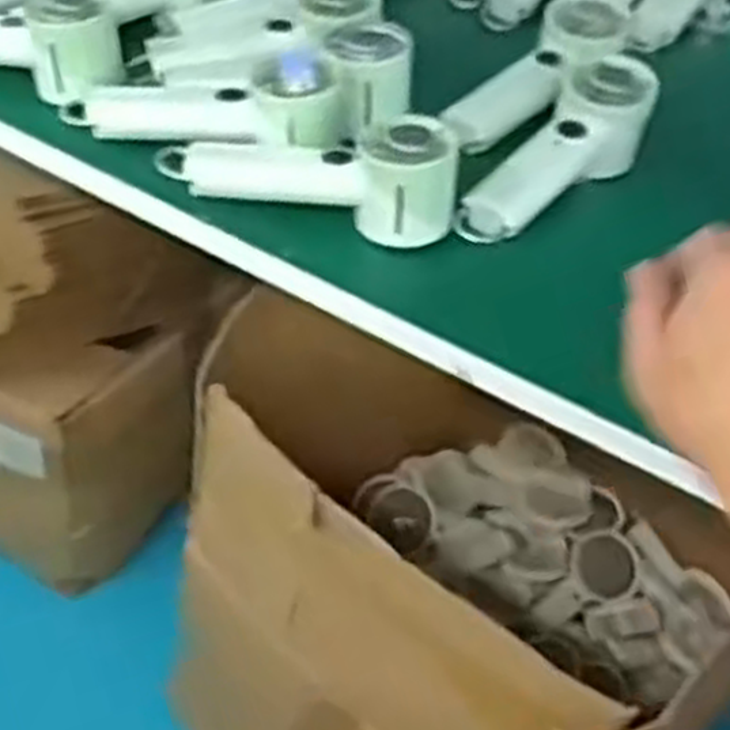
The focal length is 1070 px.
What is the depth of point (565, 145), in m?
0.723
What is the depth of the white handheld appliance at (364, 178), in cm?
70.7
